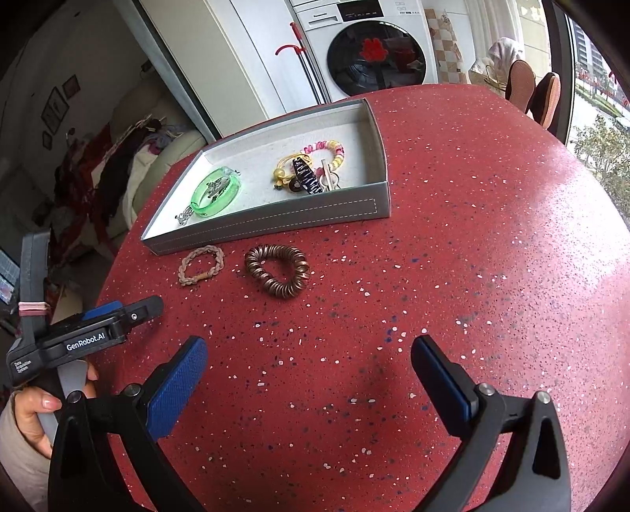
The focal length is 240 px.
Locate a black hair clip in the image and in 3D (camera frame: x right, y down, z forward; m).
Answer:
[307,179], at (-0.001, -0.084, 0.218)

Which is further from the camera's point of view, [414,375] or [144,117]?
[144,117]

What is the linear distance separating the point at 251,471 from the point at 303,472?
0.120 ft

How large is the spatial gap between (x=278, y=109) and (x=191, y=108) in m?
0.458

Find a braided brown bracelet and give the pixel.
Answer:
(202, 265)

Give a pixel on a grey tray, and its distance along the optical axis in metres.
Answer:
[276,221], 0.204 metres

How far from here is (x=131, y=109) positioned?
1.030 m

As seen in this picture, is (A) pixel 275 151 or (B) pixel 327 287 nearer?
(B) pixel 327 287

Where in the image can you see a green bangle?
[215,192]

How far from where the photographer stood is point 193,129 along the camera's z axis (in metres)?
1.026

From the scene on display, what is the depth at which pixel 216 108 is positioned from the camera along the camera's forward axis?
2.884ft

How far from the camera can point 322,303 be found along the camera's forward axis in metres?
0.166

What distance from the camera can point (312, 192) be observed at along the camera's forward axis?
0.219 m

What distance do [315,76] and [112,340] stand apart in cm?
112.9

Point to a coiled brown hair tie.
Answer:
[278,274]

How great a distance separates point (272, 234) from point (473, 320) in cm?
18.0

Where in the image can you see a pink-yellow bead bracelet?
(331,152)

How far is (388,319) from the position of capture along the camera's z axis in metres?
0.143

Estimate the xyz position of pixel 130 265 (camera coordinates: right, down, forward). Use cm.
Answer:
(-28.8, -0.6, 31.5)

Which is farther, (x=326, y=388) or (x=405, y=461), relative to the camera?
(x=326, y=388)

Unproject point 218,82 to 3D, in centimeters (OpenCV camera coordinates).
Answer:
(-38.6, -80.3, 76.1)

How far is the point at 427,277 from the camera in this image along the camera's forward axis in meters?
0.148

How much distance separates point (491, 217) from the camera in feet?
0.498
